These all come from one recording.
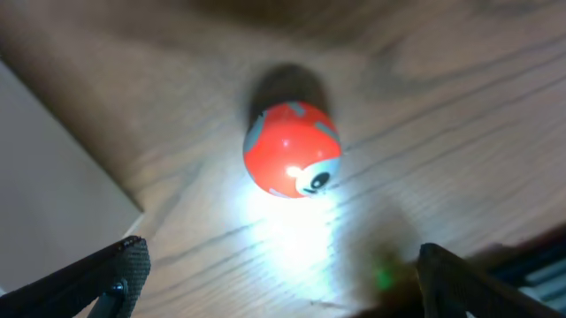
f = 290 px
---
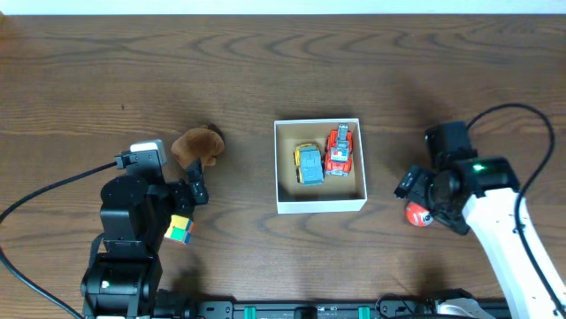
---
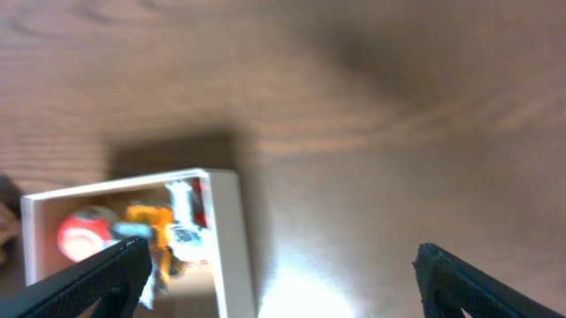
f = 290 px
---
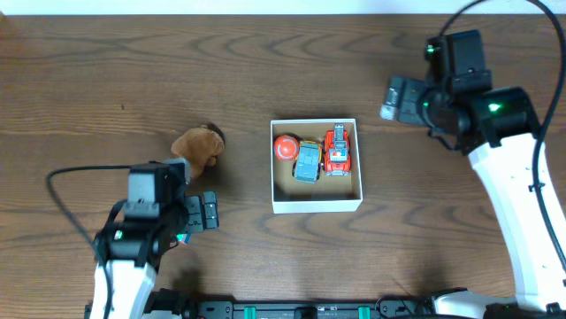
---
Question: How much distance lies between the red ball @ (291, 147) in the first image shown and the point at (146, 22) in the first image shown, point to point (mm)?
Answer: 126

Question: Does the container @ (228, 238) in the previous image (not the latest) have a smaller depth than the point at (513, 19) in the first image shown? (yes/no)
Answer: No.

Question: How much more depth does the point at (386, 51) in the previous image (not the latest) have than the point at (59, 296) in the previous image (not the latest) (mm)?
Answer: 284

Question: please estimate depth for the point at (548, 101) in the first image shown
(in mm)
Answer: 196

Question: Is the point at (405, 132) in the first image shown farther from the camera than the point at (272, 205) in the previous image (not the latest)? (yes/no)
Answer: No.

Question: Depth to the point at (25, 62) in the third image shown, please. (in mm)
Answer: 411

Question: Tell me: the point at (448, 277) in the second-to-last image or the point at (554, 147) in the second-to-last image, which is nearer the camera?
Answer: point at (448, 277) in the second-to-last image

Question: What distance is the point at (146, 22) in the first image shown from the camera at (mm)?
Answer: 182

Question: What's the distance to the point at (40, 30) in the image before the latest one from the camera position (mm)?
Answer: 412

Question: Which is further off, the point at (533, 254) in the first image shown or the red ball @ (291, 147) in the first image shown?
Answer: point at (533, 254) in the first image shown

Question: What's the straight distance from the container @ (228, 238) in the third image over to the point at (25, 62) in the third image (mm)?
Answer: 406

